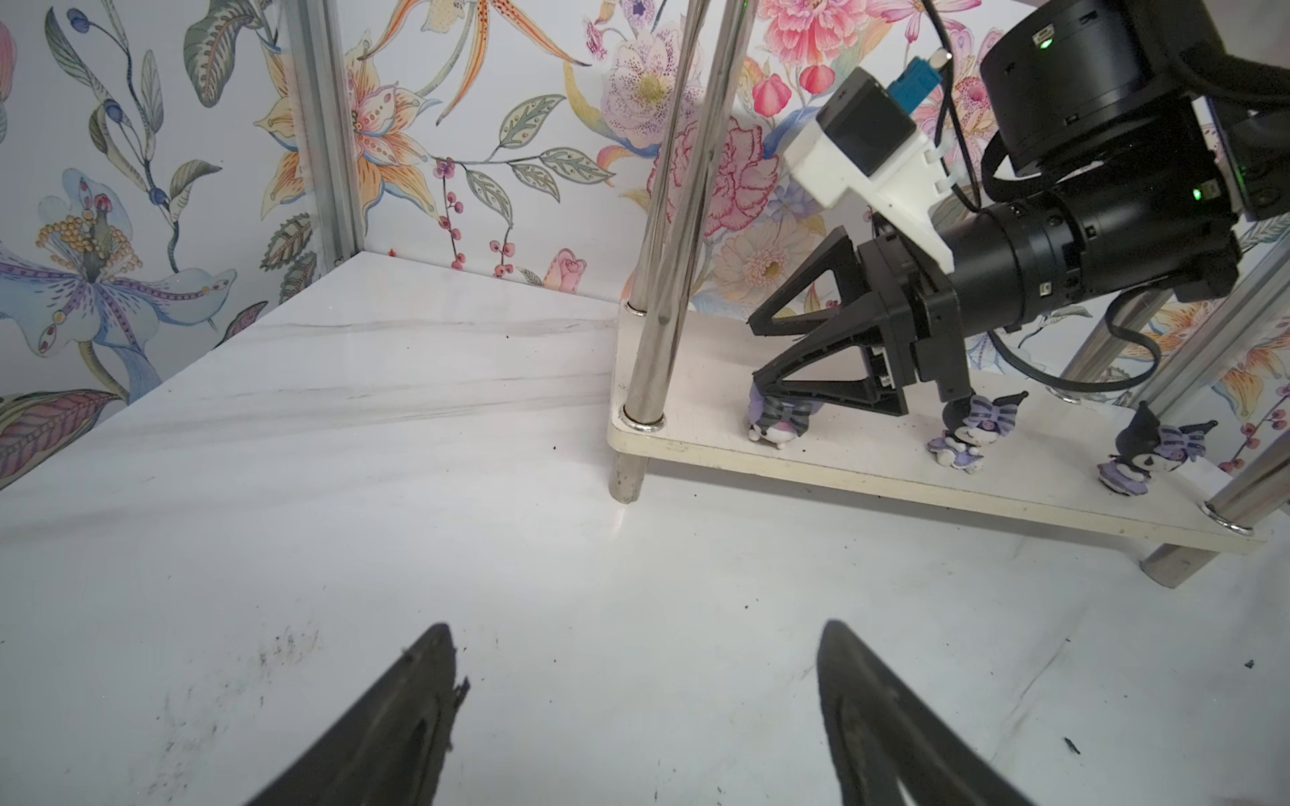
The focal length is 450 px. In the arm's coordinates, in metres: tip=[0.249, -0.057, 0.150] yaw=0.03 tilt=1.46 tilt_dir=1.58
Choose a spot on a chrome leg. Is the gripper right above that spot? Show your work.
Chrome leg: pixel (669, 287)
Going straight down, the gripper lands: below the image
Offset right in the image ~ 0.018 m
Offset up in the image ~ 0.180 m
Image right, in the arm's axes = (cos(yaw), sin(yaw)) = (cos(0.03), sin(0.03)) = (1.000, 0.030)
Image up, in the arm's axes = (-sin(yaw), cos(yaw)) = (-0.030, 1.000)
Move = offset right * image right + offset up * image up = 0.018 * (1.000, 0.030) + 0.180 * (-0.030, 1.000) = (0.013, 0.181) m
Goal = tip + move = (0.249, -0.057) + (0.013, 0.181) = (0.262, 0.124) m
Length of the move = sqrt(0.013**2 + 0.181**2) = 0.181 m
Lined up (within 0.02 m)? 0.181 >= 0.02, so no
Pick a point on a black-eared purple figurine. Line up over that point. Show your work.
Black-eared purple figurine: pixel (777, 418)
Going straight down, the gripper lands: below the image
Offset right in the image ~ 0.103 m
Offset up in the image ~ 0.178 m
Image right, in the arm's axes = (cos(yaw), sin(yaw)) = (cos(0.03), sin(0.03)) = (1.000, 0.030)
Image up, in the arm's axes = (-sin(yaw), cos(yaw)) = (-0.030, 1.000)
Move = offset right * image right + offset up * image up = 0.103 * (1.000, 0.030) + 0.178 * (-0.030, 1.000) = (0.098, 0.181) m
Goal = tip + move = (0.249, -0.057) + (0.098, 0.181) = (0.347, 0.124) m
Length of the move = sqrt(0.098**2 + 0.181**2) = 0.206 m
Lined up to begin with (within 0.02 m)? 0.206 >= 0.02, so no
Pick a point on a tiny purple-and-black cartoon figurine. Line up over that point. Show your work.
Tiny purple-and-black cartoon figurine: pixel (978, 418)
Going straight down, the gripper lands: below the image
Offset right in the image ~ 0.241 m
Offset up in the image ~ 0.188 m
Image right, in the arm's axes = (cos(yaw), sin(yaw)) = (cos(0.03), sin(0.03)) = (1.000, 0.030)
Image up, in the arm's axes = (-sin(yaw), cos(yaw)) = (-0.030, 1.000)
Move = offset right * image right + offset up * image up = 0.241 * (1.000, 0.030) + 0.188 * (-0.030, 1.000) = (0.235, 0.195) m
Goal = tip + move = (0.249, -0.057) + (0.235, 0.195) = (0.484, 0.138) m
Length of the move = sqrt(0.235**2 + 0.195**2) = 0.305 m
Lined up to begin with (within 0.02 m)? 0.305 >= 0.02, so no
